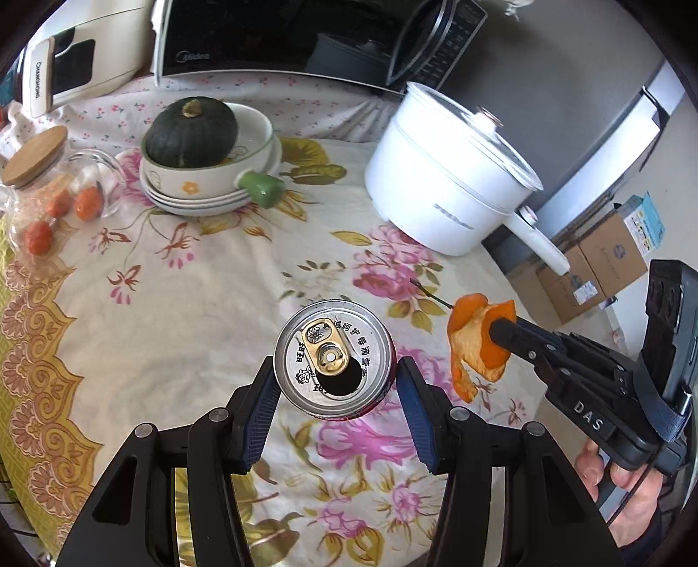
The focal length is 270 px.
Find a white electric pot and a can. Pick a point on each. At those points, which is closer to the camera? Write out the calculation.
White electric pot: at (444, 178), depth ≈ 26.6 cm
Can: at (335, 363), depth ≈ 9.2 cm
Depths: 9.2 < 26.6
Closer to the camera: can
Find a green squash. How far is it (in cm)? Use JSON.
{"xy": [195, 132], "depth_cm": 18.6}
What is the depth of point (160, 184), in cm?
19.7
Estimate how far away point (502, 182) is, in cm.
23.8
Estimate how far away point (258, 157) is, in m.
0.227
